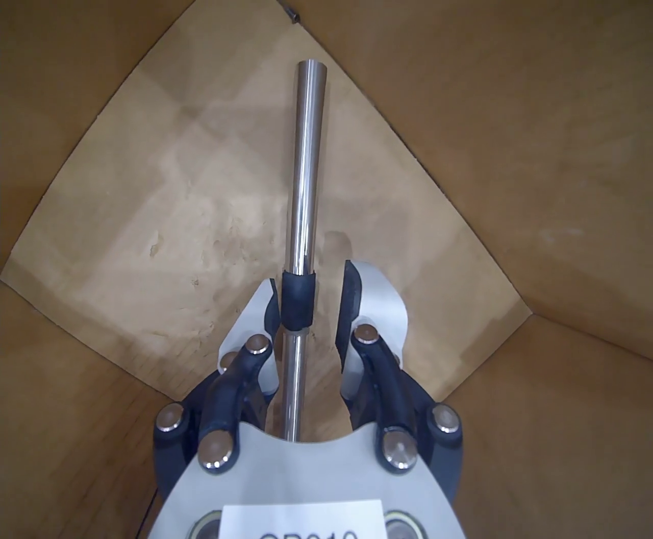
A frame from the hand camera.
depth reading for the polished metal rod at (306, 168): 13.1 cm
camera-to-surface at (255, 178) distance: 14.2 cm
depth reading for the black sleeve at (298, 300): 14.3 cm
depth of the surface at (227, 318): 15.7 cm
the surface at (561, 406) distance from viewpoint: 14.2 cm
